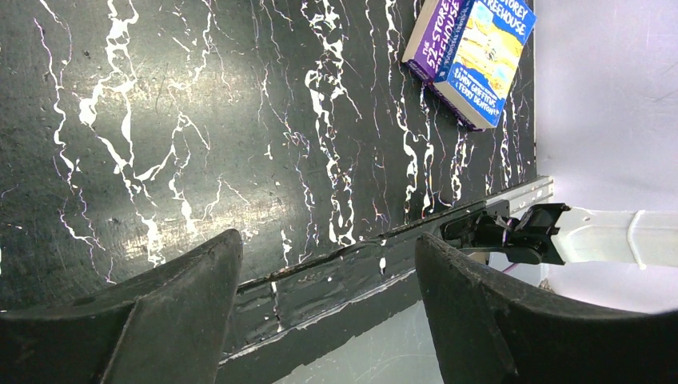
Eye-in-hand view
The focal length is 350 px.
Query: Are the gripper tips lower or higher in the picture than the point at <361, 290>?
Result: Higher.
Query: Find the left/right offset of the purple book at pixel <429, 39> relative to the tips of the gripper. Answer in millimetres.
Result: Right: 133 mm.
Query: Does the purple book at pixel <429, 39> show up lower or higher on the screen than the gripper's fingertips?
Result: Higher.
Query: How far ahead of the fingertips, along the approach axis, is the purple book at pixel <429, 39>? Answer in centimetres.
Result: 37.6 cm.
